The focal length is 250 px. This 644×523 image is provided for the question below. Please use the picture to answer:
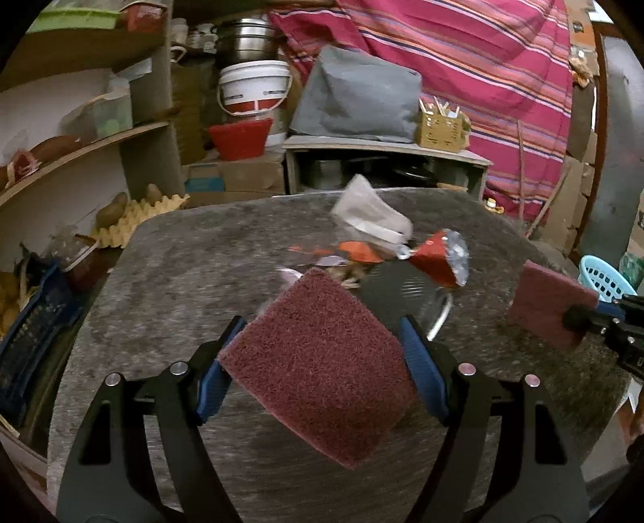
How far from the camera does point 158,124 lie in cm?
53.3

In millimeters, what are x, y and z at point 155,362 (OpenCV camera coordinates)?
(-158, 100, 181)

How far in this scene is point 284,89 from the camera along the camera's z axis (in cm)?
84.0

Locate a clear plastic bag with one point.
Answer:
[370, 213]

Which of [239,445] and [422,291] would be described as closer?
[239,445]

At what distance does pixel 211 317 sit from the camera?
0.235 meters

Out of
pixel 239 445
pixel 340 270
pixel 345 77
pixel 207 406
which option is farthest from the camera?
pixel 345 77

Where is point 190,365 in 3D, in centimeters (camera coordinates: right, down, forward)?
(-4.6, 3.8, 7.2)

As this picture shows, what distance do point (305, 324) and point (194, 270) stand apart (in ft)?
0.859

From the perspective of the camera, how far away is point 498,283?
0.861ft

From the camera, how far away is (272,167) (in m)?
0.683

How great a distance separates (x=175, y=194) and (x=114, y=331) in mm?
635

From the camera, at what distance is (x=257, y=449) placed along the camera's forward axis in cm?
13.1

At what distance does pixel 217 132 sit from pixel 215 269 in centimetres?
59.7

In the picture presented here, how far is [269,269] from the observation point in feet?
0.988

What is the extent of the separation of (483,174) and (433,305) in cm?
83.9

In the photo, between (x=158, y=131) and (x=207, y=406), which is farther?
(x=158, y=131)

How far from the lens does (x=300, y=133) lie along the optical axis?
0.933 metres
